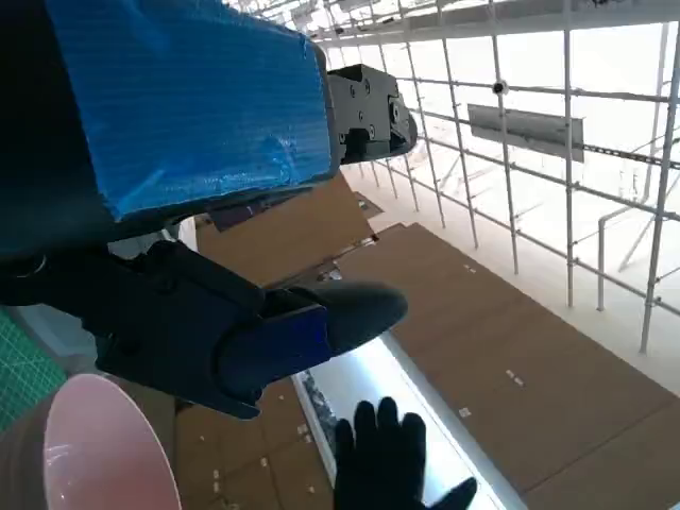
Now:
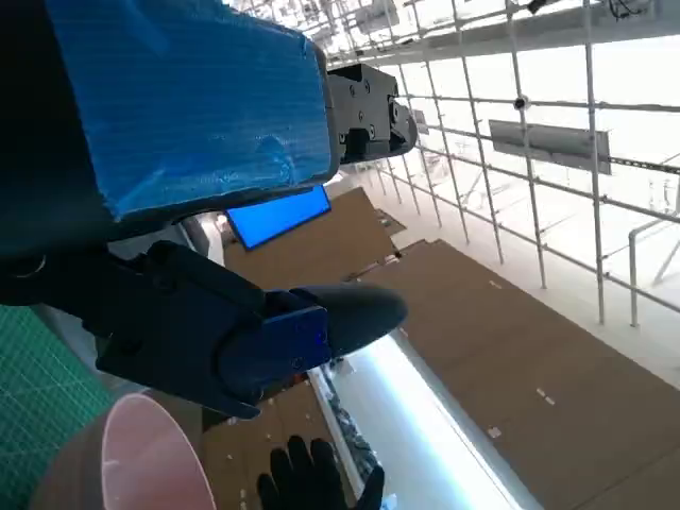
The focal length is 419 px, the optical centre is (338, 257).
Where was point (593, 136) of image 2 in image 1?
[568, 123]
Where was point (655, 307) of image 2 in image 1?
[620, 292]
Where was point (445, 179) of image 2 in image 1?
[423, 162]
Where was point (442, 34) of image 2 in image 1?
[423, 14]
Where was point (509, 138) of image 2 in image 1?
[487, 123]
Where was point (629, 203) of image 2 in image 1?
[600, 190]
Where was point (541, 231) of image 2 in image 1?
[515, 216]
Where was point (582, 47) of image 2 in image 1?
[561, 33]
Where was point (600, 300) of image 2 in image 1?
[569, 284]
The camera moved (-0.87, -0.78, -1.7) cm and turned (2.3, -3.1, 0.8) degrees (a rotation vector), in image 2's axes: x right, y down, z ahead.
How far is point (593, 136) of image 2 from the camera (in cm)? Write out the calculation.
Match in image 1: (568, 123)
Lens distortion: small
With the camera's turn undone = (568, 123) rotated by (-2.3, 3.1, -0.8) degrees = (594, 134)
Parallax in y = 134 − 136 = -2 px, too small to triangulate
Depth by eye ≈ 259.3 cm
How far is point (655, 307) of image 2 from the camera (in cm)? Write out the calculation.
Match in image 1: (620, 292)
Lens distortion: small
With the camera's turn undone = (620, 292) rotated by (-2.3, 3.1, -0.8) degrees = (656, 306)
Parallax in x = 656 − 655 = 1 px, too small to triangulate
Depth by eye ≈ 272.8 cm
